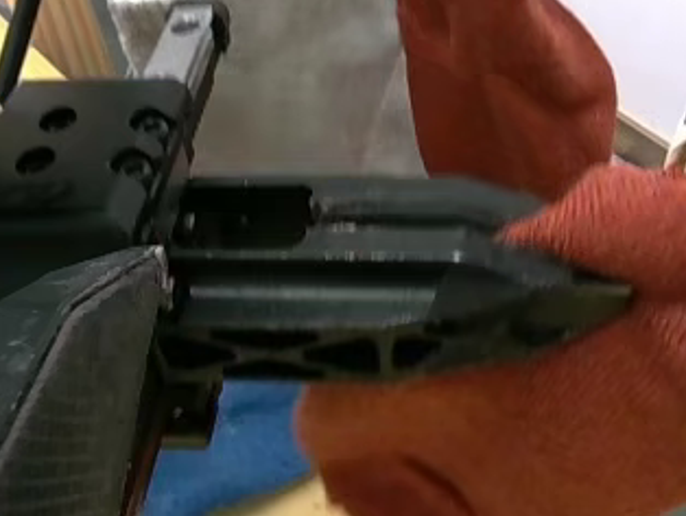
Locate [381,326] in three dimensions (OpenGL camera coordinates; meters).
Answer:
(0.006, -0.009, -0.119)

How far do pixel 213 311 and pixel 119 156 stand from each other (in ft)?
0.088

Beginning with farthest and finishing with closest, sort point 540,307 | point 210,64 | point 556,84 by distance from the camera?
point 556,84
point 210,64
point 540,307

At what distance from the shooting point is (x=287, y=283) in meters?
0.126

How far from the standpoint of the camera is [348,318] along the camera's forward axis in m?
0.121

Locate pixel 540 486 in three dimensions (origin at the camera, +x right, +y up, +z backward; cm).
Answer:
(3.1, -3.6, -13.6)

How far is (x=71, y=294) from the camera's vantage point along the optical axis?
8.4 centimetres

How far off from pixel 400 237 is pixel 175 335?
0.119 ft

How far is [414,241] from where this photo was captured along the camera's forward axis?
12.4cm

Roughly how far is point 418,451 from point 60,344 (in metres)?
0.082

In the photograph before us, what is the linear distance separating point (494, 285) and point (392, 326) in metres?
0.015

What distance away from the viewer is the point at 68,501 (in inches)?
3.00

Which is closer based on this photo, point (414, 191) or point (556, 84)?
point (414, 191)

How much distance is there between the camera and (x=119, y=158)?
0.415 feet

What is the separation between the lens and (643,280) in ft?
0.392

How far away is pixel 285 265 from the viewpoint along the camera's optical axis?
0.125m

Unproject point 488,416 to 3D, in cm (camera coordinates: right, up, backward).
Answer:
(2.3, -2.5, -13.4)

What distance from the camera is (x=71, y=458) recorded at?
0.250 ft

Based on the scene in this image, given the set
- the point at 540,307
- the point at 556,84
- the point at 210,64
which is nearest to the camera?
the point at 540,307

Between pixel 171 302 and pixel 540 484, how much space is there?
0.209 ft

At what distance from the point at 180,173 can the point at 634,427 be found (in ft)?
0.257
